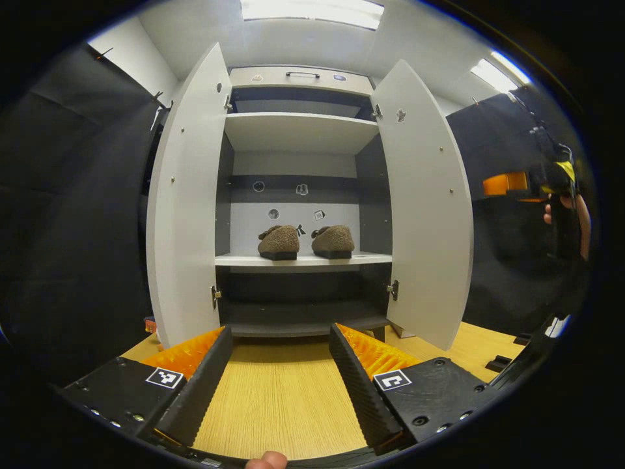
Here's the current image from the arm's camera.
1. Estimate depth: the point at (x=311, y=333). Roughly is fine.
43 centimetres.
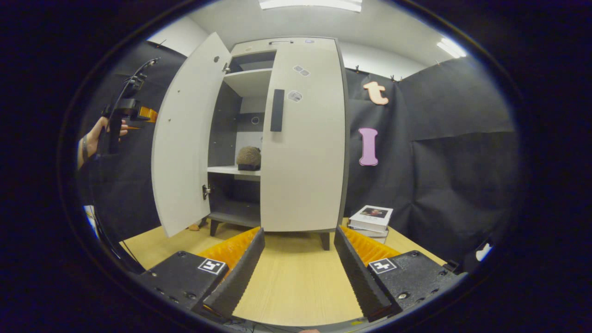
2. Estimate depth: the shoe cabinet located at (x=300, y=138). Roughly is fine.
43 centimetres.
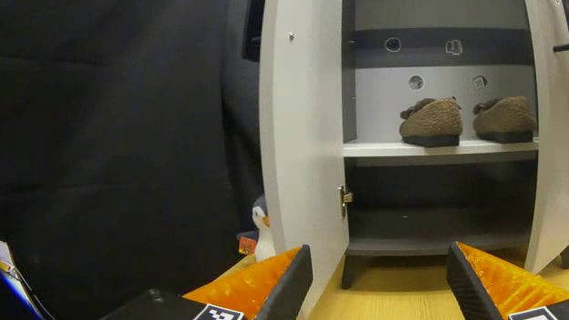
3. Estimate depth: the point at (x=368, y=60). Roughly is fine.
68 centimetres.
